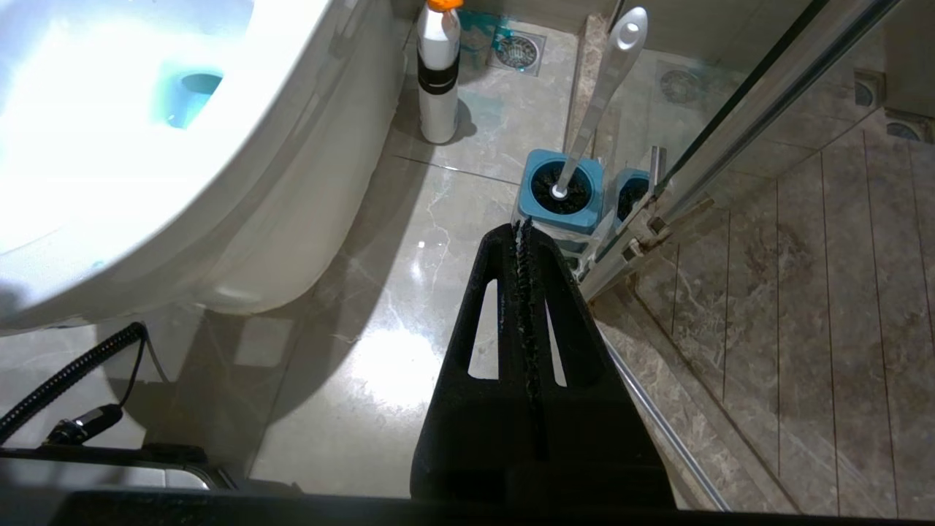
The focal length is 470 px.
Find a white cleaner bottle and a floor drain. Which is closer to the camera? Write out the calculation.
White cleaner bottle: pixel (440, 24), depth: about 59.3 cm
Floor drain: pixel (680, 85), depth: about 87.7 cm
Depths: 59.3 < 87.7
Closer to the camera: white cleaner bottle
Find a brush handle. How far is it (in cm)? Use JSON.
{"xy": [628, 33], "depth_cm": 34.8}
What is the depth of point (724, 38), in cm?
84.8
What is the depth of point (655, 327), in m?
0.699
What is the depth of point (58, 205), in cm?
44.4
